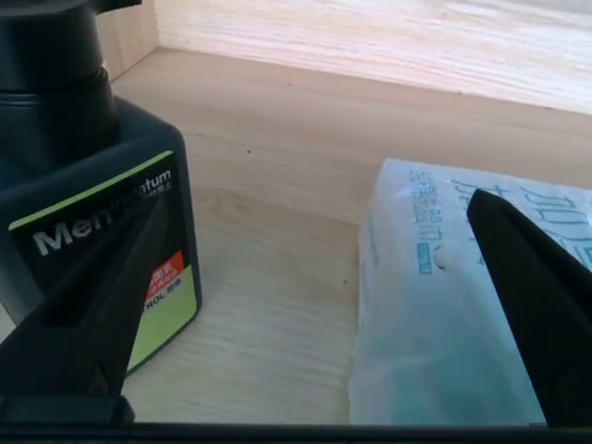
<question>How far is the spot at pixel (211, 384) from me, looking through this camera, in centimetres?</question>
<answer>about 16.9 cm</answer>
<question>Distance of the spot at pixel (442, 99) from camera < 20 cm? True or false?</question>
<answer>false</answer>
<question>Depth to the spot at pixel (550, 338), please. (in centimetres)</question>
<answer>about 8.4 cm</answer>
